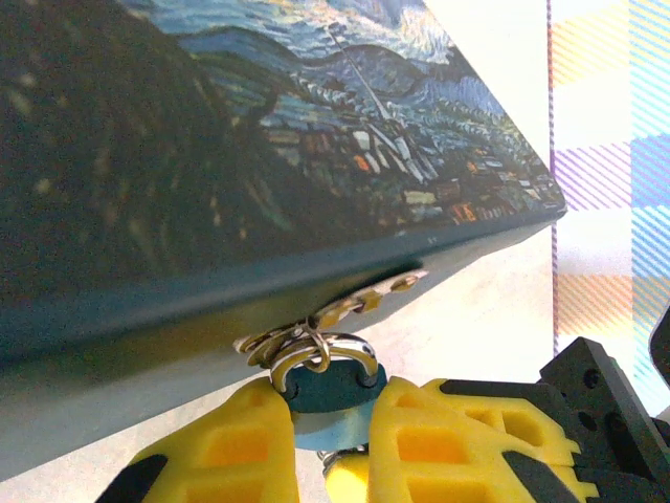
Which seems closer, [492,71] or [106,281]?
[106,281]

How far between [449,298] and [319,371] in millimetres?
261

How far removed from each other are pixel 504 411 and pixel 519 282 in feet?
1.16

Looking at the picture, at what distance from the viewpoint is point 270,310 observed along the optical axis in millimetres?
64

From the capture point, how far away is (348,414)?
0.09 metres

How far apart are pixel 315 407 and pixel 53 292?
0.186 feet

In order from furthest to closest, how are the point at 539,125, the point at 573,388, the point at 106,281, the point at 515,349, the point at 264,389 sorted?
the point at 539,125
the point at 515,349
the point at 573,388
the point at 264,389
the point at 106,281

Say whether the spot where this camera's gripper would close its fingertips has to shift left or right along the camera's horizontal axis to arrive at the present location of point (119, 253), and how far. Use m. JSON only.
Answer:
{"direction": "left", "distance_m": 0.024}

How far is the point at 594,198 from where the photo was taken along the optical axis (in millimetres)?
551

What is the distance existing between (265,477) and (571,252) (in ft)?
2.05

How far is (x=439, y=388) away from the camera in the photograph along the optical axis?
0.13 metres

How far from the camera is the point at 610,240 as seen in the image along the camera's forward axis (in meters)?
0.54

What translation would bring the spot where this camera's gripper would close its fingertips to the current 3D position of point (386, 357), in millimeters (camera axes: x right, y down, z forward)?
(37, 33, 174)

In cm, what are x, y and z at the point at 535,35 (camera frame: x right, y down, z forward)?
(24.3, -25.5, 47.8)

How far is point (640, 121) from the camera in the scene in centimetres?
51.2

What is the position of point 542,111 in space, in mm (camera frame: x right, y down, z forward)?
(261, -172, 497)

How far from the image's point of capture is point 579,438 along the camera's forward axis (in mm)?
117

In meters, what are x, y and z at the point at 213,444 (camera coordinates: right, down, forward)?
(-0.019, 0.031, 0.067)

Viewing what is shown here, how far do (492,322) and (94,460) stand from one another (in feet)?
1.12

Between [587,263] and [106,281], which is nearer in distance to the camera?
[106,281]

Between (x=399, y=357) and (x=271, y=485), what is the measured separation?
0.23 metres

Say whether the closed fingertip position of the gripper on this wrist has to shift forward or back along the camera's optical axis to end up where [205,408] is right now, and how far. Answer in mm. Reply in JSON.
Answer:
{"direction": "forward", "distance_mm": 81}

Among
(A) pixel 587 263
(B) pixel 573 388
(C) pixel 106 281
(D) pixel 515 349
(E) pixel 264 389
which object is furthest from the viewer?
(A) pixel 587 263

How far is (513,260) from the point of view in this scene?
1.396 feet

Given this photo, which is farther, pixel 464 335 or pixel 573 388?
pixel 464 335

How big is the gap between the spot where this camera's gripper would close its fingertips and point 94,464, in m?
0.10

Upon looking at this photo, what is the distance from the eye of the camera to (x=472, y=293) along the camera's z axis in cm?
35.7
